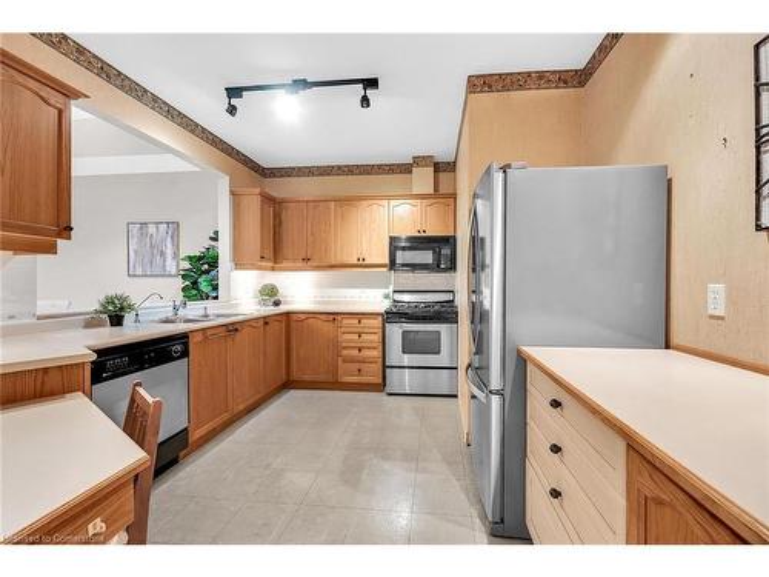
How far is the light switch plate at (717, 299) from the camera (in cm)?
134.2
